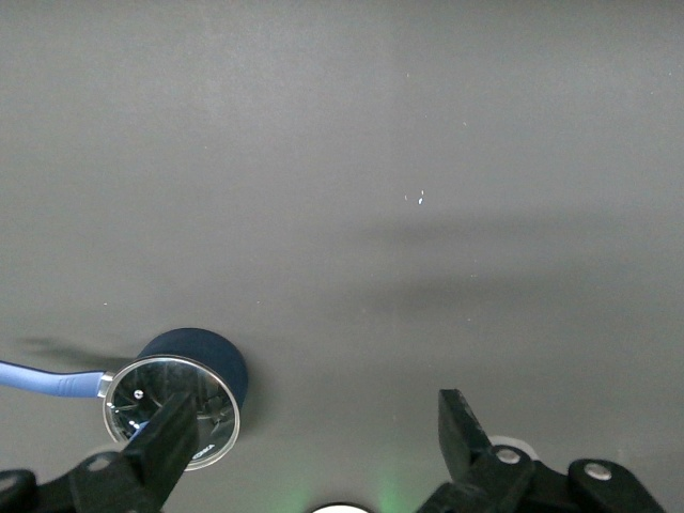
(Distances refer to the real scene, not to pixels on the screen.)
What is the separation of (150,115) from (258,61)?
0.472ft

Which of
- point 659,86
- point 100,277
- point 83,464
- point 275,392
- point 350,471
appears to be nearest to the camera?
point 83,464

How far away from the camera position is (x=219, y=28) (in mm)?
458

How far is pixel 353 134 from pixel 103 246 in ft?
1.162

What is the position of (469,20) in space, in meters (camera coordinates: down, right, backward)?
(-0.268, 0.139, -0.458)

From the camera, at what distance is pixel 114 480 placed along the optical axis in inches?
3.87

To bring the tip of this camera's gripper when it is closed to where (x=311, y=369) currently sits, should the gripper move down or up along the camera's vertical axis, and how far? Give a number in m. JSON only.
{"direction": "down", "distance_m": 0.094}

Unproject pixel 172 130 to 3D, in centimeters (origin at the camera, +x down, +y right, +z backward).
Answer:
(-15.6, -20.7, -49.2)

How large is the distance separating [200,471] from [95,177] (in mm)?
469

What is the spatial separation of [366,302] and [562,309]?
274mm

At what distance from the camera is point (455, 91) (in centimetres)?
48.1

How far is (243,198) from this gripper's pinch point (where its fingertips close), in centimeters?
39.9

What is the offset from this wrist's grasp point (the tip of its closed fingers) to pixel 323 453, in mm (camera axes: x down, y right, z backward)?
(239, -24, -481)

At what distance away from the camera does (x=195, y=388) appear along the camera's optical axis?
20.85 inches

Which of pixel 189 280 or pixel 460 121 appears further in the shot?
pixel 189 280

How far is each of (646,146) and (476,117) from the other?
216 millimetres

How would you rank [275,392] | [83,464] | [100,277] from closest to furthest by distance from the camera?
[83,464]
[100,277]
[275,392]

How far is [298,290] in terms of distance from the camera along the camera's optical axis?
22.00 inches

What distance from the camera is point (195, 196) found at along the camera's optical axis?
0.517 meters

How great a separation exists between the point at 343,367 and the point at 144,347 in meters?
0.280

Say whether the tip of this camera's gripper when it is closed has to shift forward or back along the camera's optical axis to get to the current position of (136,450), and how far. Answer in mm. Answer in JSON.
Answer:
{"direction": "back", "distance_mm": 49}

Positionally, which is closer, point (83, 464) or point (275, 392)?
point (83, 464)

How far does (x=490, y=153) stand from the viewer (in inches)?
19.83

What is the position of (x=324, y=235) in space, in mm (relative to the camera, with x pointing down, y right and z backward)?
(-33, -27, -535)

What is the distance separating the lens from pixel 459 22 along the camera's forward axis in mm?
459

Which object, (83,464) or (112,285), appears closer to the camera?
(83,464)

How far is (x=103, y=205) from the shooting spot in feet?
1.707
